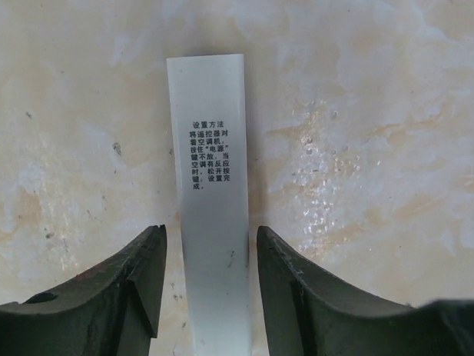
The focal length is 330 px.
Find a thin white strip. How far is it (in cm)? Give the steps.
Location: (205, 77)
Edge pixels: (180, 214), (248, 211)
Size in the image = sqrt((248 - 180)^2 + (214 - 211)^2) = 68 px
True size ≈ 2.8 cm
Depth = focal length * true size / size in the image = 330 * 2.8 / 68 = 13.6 cm
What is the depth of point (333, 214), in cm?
16.2
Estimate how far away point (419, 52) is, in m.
0.14
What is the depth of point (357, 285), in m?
0.17
